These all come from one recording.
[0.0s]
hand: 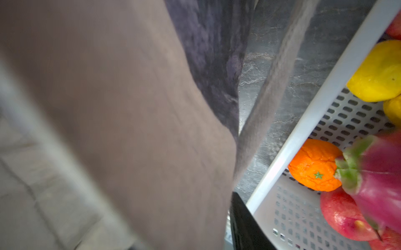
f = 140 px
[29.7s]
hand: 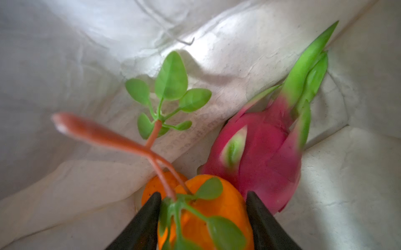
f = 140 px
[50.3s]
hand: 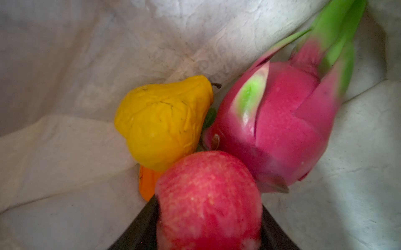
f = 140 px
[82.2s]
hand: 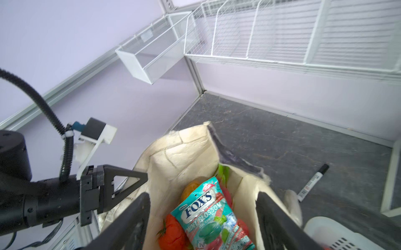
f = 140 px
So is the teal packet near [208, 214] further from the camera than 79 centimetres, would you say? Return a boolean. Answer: false
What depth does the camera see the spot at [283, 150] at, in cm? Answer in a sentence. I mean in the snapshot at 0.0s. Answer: Measured from the camera, the spot at [283, 150] is 14.9 centimetres away.
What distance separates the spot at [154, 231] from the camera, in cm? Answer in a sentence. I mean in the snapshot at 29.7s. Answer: Seen from the camera, the spot at [154, 231] lies at a depth of 6.7 centimetres.
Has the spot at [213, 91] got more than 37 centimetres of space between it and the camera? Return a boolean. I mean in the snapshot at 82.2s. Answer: true
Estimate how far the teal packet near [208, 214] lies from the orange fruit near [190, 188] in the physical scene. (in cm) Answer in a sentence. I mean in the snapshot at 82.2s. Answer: The straight-line distance between the orange fruit near [190, 188] and the teal packet near [208, 214] is 8.7 centimetres.
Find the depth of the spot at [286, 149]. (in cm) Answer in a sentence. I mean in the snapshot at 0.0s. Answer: The camera is separated from the spot at [286, 149] by 14.7 centimetres.
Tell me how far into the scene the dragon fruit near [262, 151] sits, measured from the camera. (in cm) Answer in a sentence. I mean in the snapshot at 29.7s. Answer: The estimated depth of the dragon fruit near [262, 151] from the camera is 11.0 centimetres.
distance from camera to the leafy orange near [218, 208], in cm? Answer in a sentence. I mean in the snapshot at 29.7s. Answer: The leafy orange near [218, 208] is at a depth of 7.1 centimetres.
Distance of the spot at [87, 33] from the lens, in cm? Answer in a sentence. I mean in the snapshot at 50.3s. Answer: Looking through the camera, the spot at [87, 33] is about 6.3 centimetres away.
